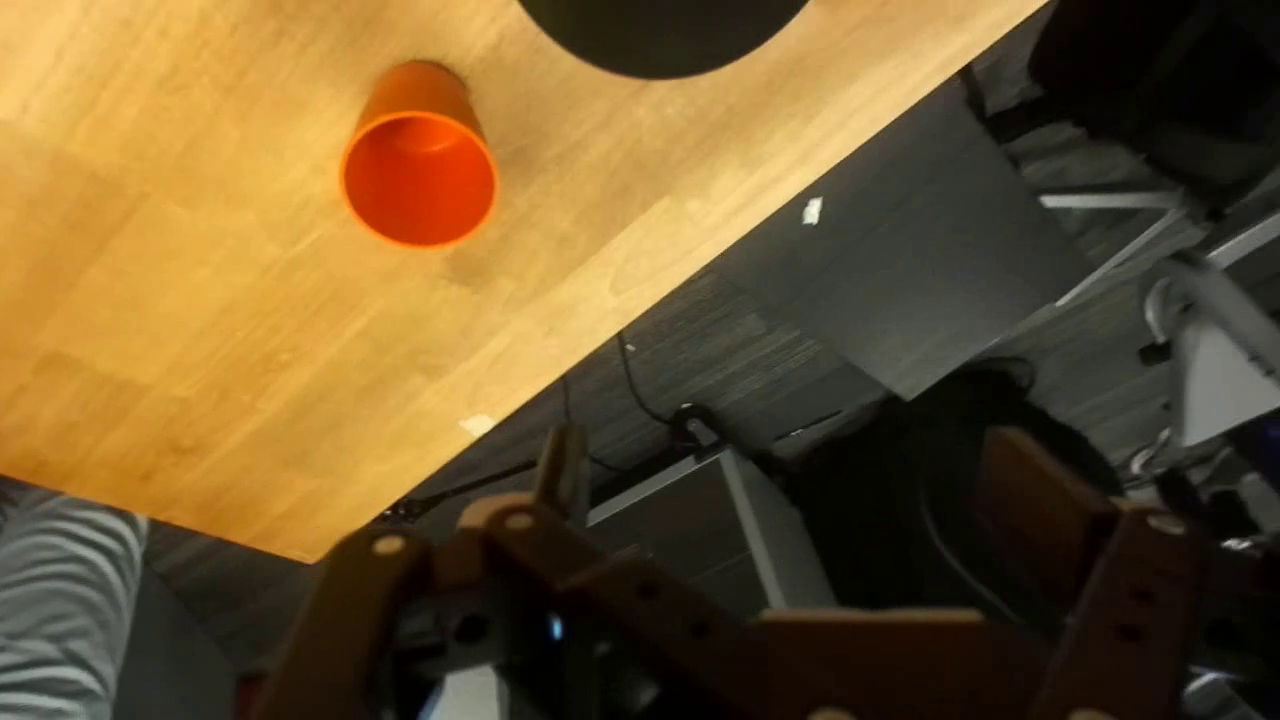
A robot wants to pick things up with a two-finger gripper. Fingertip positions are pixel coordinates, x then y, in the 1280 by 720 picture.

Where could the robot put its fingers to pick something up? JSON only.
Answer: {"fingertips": [[334, 122], [500, 137]]}

